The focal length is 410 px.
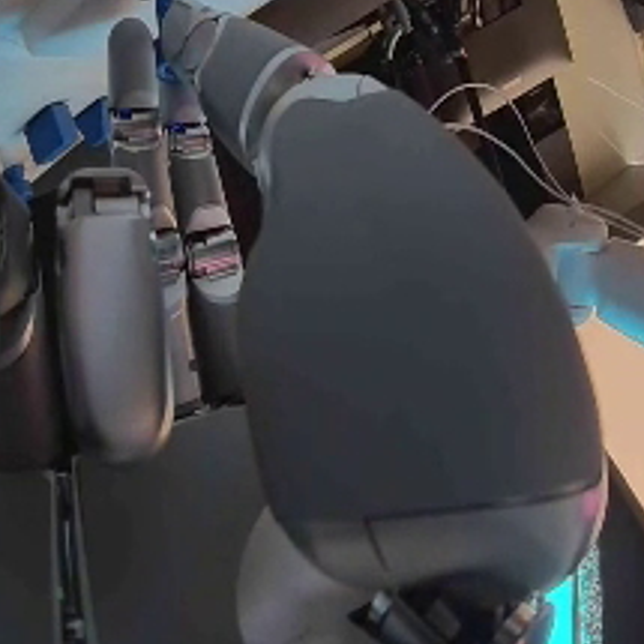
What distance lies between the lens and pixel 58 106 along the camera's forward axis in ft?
0.465

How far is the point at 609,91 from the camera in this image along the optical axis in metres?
2.535

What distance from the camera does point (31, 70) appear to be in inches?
4.19

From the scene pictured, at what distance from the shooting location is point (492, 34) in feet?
4.300

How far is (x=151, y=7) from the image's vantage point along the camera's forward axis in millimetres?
118

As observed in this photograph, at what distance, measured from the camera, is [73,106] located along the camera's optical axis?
0.160 meters

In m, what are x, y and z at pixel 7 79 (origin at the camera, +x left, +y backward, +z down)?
(0.110, -0.100, -0.060)

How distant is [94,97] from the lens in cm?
16.8

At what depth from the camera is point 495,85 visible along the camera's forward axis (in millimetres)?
1380

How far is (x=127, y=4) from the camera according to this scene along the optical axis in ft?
0.345
